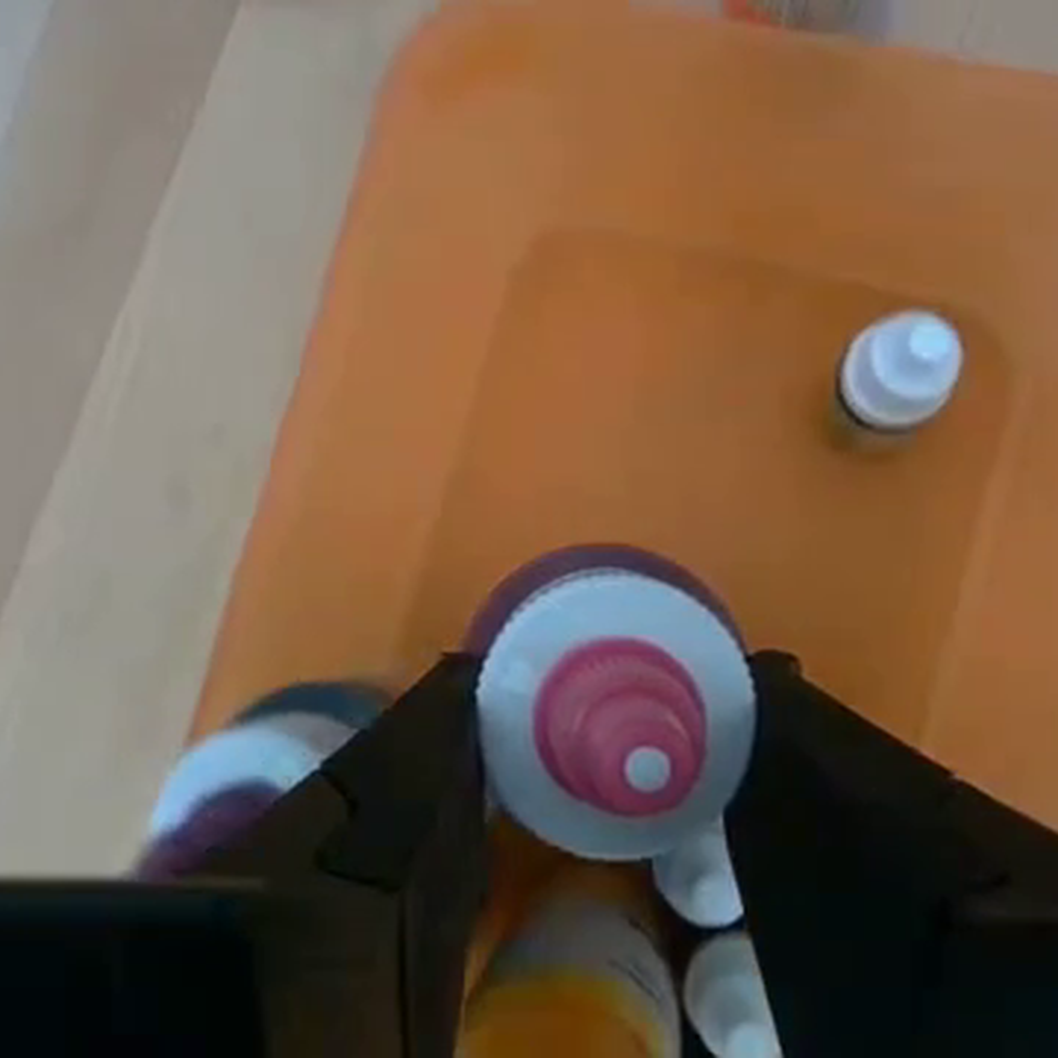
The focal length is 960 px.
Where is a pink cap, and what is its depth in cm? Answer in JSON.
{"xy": [621, 703], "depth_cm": 8.7}
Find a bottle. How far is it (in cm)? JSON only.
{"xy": [727, 997], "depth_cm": 17.1}
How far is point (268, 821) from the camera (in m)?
0.067
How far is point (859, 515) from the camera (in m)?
0.195
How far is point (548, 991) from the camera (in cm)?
14.6
